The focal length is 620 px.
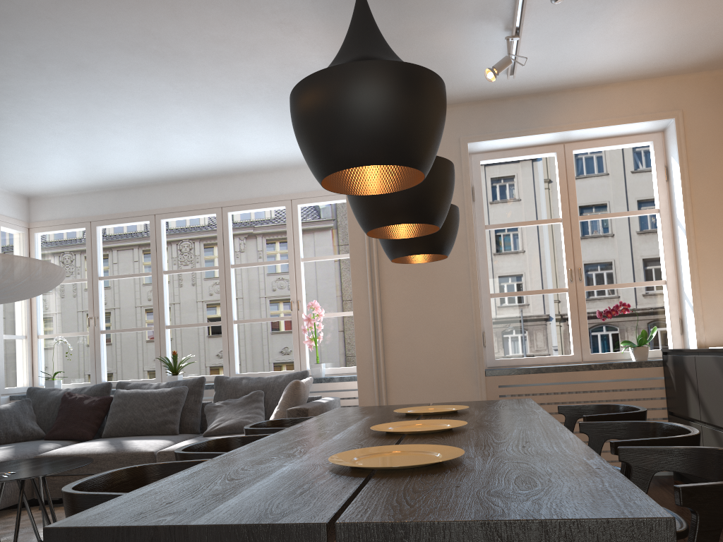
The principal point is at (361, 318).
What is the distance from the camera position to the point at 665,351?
4192 mm

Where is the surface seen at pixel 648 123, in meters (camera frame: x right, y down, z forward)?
(2.03, -1.38, 4.42)

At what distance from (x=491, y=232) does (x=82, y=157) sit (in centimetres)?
5194

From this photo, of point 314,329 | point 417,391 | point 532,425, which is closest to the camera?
point 532,425

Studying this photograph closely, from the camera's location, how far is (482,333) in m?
4.77

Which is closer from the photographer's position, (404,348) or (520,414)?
(520,414)

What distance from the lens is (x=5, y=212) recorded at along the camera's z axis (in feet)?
19.7

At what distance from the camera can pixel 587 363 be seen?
15.2ft

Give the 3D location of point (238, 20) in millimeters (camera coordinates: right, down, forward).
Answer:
(-654, -1586, 3332)

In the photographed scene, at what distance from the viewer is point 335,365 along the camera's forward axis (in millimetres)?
59773

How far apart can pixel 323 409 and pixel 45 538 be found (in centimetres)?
340

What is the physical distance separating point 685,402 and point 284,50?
324 centimetres

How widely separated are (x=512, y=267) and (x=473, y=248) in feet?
168

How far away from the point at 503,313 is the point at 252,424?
52.7 m

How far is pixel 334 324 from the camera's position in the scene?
60190mm

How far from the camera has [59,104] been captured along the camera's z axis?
421cm

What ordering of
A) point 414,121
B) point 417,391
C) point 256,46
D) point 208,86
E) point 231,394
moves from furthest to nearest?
point 231,394 > point 417,391 > point 208,86 > point 256,46 > point 414,121

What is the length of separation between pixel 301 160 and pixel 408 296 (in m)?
1.89

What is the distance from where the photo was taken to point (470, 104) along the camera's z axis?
4623 mm

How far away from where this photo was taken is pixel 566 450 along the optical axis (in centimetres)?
163

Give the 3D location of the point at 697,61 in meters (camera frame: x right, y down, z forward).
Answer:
(2.25, -1.71, 4.17)

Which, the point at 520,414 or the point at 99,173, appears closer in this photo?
the point at 520,414

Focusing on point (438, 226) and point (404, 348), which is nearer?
point (438, 226)
